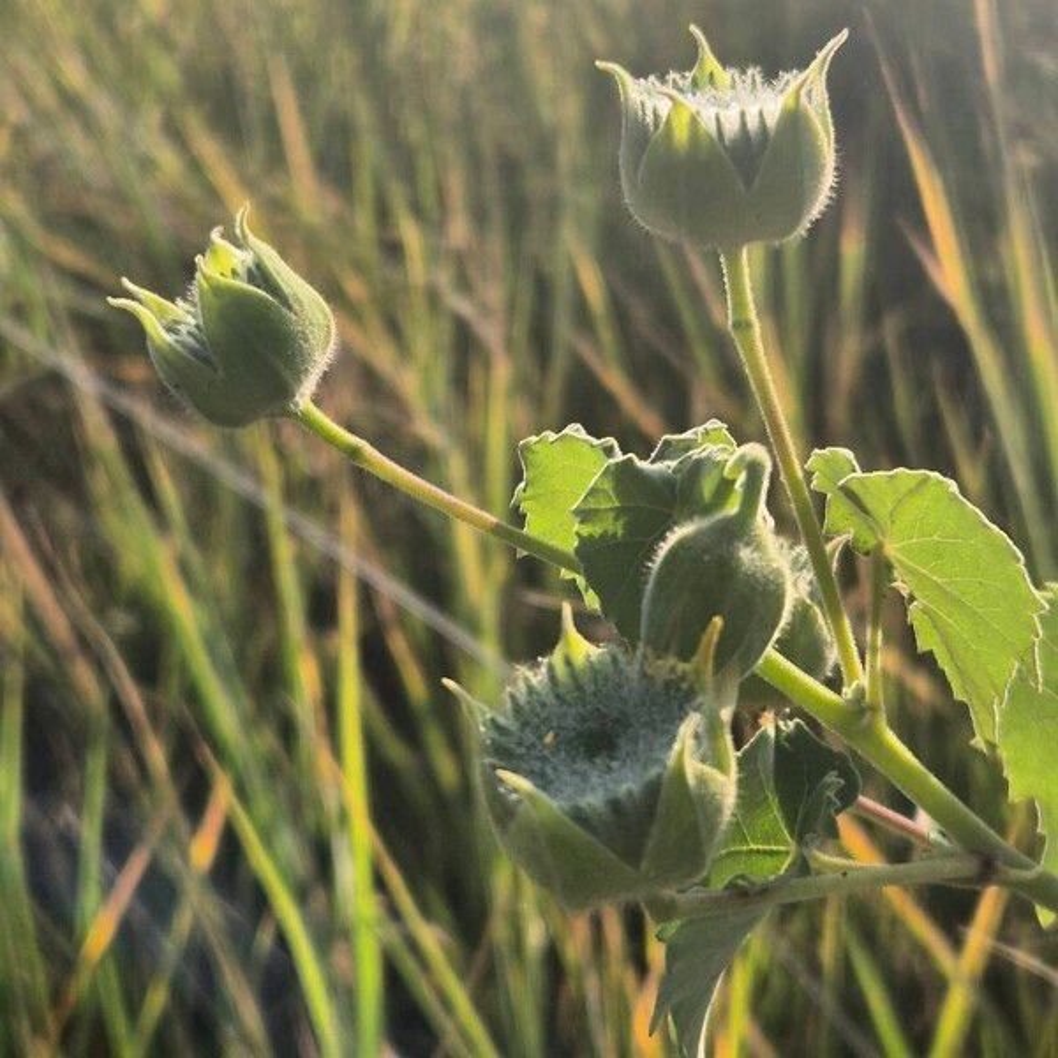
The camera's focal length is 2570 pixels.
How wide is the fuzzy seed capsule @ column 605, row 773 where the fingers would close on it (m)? Roughly 0.020 m
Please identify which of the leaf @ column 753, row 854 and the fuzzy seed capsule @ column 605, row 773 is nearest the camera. The fuzzy seed capsule
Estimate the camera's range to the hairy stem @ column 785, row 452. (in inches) Roughly 7.3 in
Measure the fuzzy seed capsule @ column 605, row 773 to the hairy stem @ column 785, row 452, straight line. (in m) Roughly 0.033 m
